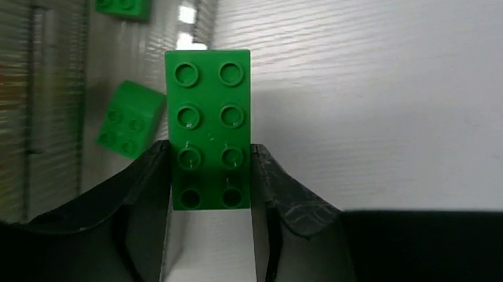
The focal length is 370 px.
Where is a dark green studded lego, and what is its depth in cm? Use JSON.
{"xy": [130, 127], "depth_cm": 24.8}
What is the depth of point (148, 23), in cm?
27.2
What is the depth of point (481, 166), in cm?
24.6
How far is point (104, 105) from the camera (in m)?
0.28
